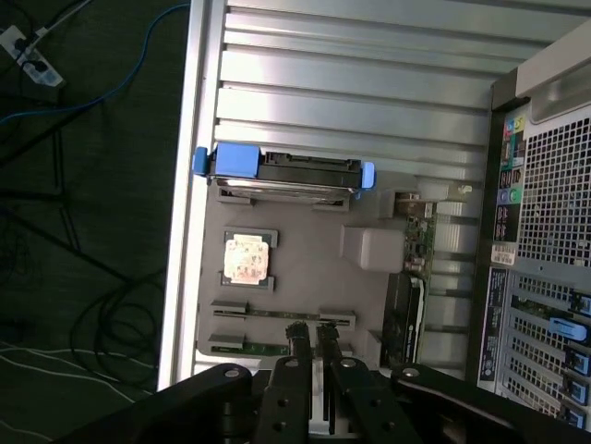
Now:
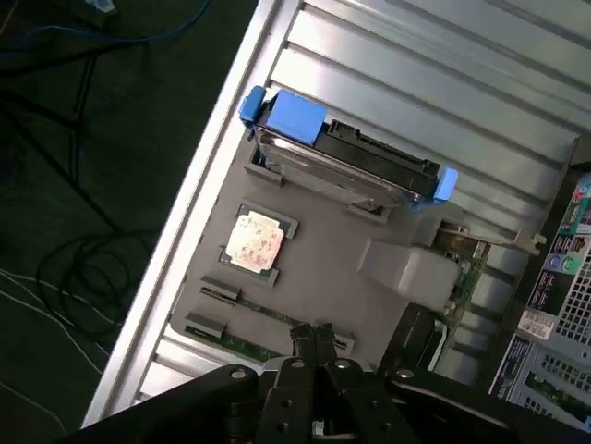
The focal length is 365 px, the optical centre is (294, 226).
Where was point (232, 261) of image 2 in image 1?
[232, 281]
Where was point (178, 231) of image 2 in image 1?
[180, 270]
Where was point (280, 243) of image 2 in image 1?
[267, 254]
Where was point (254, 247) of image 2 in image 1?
[247, 264]
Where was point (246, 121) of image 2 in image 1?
[199, 175]
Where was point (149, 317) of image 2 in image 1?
[179, 349]
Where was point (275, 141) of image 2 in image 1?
[228, 182]
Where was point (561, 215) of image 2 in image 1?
[499, 154]
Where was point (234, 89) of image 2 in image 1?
[188, 135]
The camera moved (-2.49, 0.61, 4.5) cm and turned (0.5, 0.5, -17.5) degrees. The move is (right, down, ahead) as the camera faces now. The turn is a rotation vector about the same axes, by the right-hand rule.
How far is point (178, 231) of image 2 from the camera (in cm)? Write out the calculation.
Same point in image 1: (180, 270)
Lens distortion: small
Without the rotation = (180, 270) rotated by (-0.5, -0.5, 17.5) degrees = (168, 236)
Disparity in x = 168 - 178 = -10 px
Pixels from centre = 168 - 294 = -126 px
Depth = (focal length * move right - pixels from centre * move ahead) / disparity = (365 * (-2.49) - (-126) * 4.5) / (-10) = (-908.85 - (-567)) / (-10) = -341.85 / (-10) = 34.2 cm
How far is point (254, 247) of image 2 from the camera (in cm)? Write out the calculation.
Same point in image 1: (247, 264)
Lens distortion: small
Without the rotation = (247, 264) rotated by (-0.5, -0.5, 17.5) degrees = (234, 251)
Disparity in x = 234 - 254 = -20 px
Pixels from centre = 234 - 294 = -60 px
Depth = (focal length * move right - pixels from centre * move ahead) / disparity = (365 * (-2.49) - (-60) * 4.5) / (-20) = (-908.85 - (-270)) / (-20) = -638.85 / (-20) = 31.9 cm
